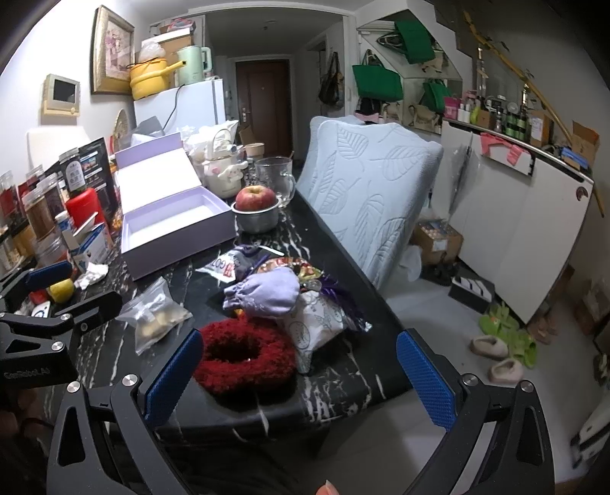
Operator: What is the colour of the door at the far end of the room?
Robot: Dark brown
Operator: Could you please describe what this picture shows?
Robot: The picture shows a cluttered home interior with a dark marble-patterned table holding jars, an open box, a bowl with fruit and various small items, beside a fabric-covered chair, with gripper jaws visible in the foreground.
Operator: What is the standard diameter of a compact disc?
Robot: 12 centimetres
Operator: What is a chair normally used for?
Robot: A chair is normally used for sitting on.
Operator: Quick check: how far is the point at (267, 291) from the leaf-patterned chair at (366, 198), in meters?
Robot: Approximately 0.39 meters.
